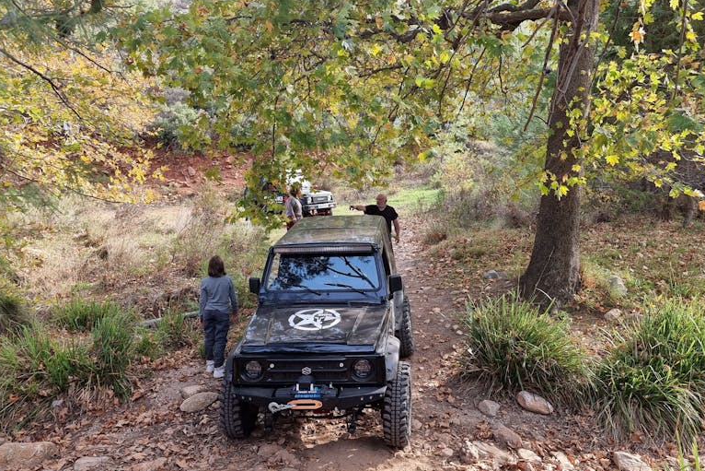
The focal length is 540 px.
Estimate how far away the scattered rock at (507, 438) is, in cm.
517.6
